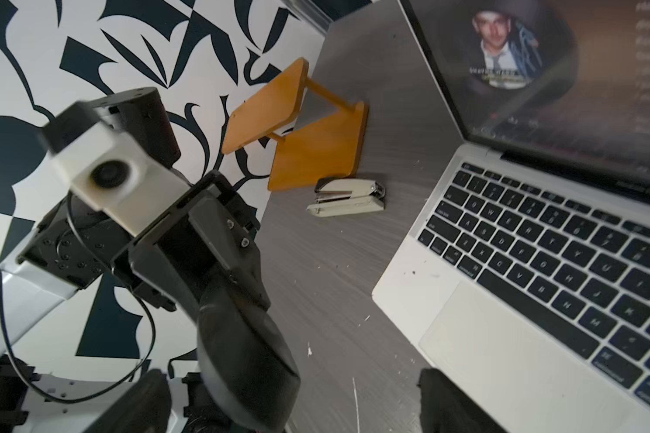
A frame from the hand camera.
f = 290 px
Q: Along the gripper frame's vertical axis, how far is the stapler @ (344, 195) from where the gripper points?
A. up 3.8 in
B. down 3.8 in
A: B
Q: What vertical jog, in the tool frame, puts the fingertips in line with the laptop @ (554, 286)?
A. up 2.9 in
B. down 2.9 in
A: B
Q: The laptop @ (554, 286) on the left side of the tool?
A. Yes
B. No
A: B
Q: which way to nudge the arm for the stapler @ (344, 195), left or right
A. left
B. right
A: B
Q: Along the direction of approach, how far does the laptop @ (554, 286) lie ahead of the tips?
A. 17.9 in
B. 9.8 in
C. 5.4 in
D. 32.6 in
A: C
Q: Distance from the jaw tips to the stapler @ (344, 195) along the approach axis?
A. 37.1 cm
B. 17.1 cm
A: A
